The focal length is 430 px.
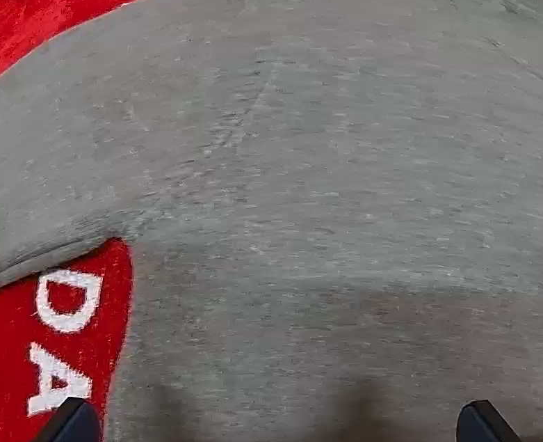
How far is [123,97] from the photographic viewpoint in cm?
20.1

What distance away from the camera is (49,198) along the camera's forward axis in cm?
18.9

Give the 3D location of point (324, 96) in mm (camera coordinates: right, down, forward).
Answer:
(24, -57, 188)

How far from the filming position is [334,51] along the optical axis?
19.6 cm

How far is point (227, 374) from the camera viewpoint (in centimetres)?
15.5

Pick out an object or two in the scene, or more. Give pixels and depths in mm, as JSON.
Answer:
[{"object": "small grey sweater", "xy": [341, 193], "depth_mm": 174}]

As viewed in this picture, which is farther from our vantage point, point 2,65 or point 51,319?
point 2,65

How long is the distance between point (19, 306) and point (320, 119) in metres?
0.170

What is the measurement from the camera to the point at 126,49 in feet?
0.694

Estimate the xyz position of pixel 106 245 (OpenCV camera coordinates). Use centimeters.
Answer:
(-7.5, 1.0, 18.3)

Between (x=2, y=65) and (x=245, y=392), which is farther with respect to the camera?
(x=2, y=65)

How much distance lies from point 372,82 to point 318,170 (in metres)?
0.054

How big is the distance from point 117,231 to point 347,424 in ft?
0.412

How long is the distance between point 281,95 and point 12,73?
6.80 inches

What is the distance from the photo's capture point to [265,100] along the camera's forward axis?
0.190 meters

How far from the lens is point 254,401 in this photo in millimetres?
151

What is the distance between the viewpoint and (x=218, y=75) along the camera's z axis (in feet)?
0.648
